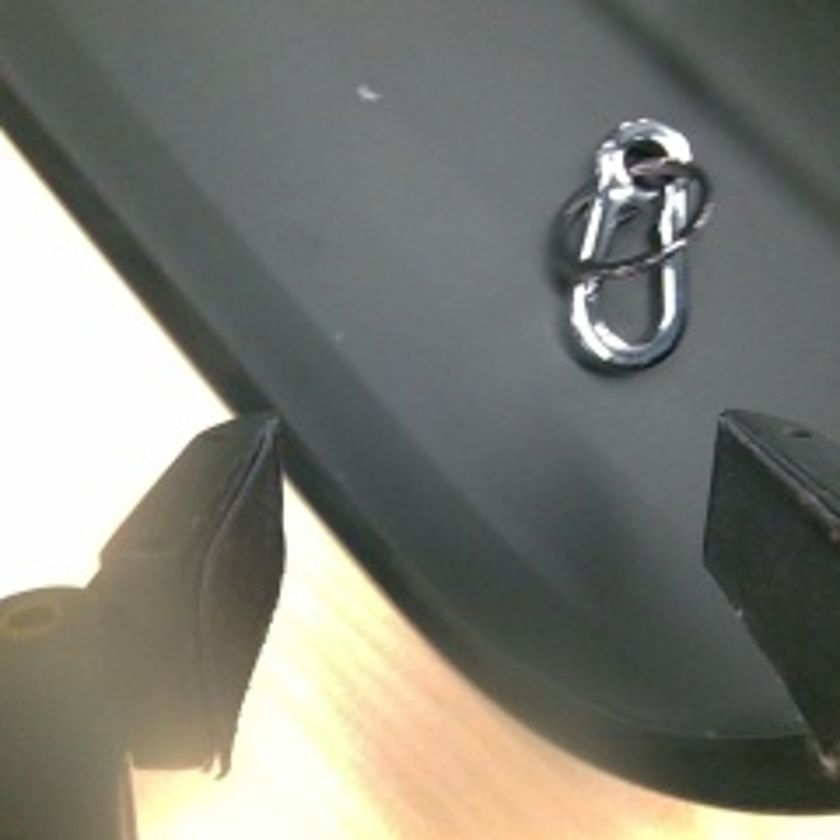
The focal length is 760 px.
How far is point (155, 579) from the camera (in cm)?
6.7
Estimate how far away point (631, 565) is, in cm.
15.0
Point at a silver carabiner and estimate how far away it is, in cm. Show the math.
Position in the image: (663, 183)
Edges: (604, 364), (653, 120)
Size in pixels = sqrt((653 - 604)^2 + (364 - 120)^2) = 249 px
Real size ≈ 5.2 cm
Depth = focal length * real size / size in pixels = 760 * 5.2 / 249 = 15.9 cm
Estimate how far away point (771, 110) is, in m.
0.15
